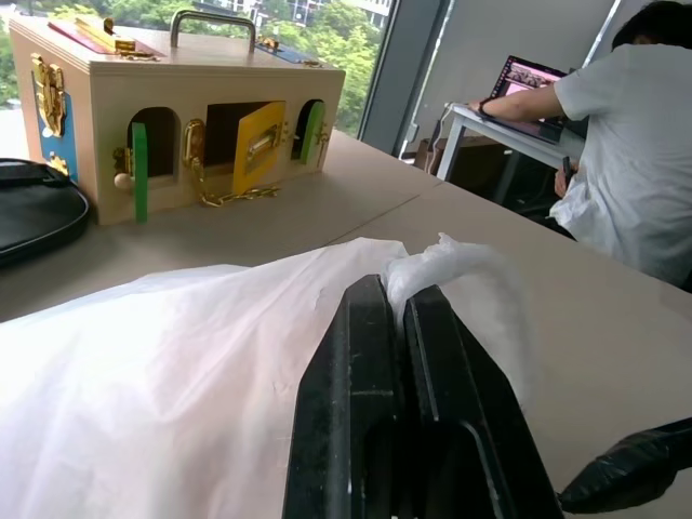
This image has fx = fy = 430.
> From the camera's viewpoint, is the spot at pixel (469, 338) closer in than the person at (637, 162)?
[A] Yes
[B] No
A
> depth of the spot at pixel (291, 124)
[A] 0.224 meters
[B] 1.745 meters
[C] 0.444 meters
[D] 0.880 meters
C
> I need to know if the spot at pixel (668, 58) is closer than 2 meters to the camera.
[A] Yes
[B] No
A
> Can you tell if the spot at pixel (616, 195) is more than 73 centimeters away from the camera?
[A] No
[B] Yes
B
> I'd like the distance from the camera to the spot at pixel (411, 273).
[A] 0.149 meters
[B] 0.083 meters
B
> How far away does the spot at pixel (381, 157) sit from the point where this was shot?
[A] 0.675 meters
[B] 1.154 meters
A
